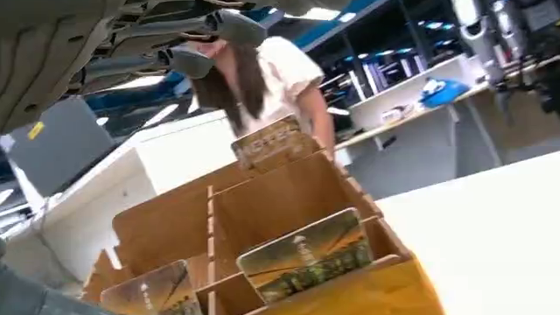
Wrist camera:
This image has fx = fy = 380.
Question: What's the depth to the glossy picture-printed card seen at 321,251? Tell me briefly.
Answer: The distance between the lens and the glossy picture-printed card seen at 321,251 is 16.2 centimeters.

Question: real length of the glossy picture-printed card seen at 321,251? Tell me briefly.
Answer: The longest side of the glossy picture-printed card seen at 321,251 is approximately 5.3 centimeters.

